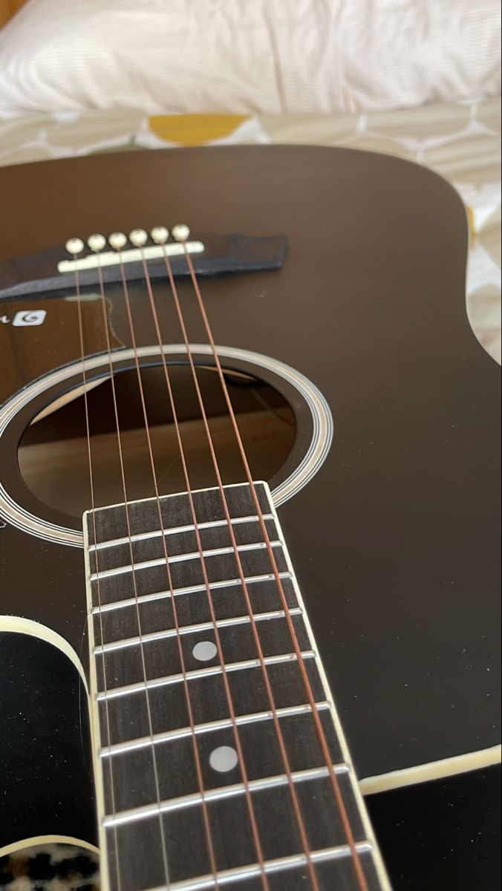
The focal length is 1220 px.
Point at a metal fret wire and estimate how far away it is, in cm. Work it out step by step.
Pixel: (217, 794)
Endpoints: (103, 821), (346, 765)
Apparent span = sqrt((346 - 103)**2 + (821 - 765)**2) = 249 px
Physical span ~ 5.6 cm
Distance from the camera = focal length * physical span / apparent span = 1220 * 5.6 / 249 = 27.4 cm
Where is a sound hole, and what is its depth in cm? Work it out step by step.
Pixel: (69, 436)
Endpoints: (18, 458), (293, 415)
Apparent span = sqrt((293 - 18)**2 + (458 - 415)**2) = 278 px
Physical span ~ 9.6 cm
Distance from the camera = focal length * physical span / apparent span = 1220 * 9.6 / 278 = 42.1 cm
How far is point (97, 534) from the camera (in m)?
0.334
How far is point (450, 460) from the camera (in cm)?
35.9
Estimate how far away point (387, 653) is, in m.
0.311
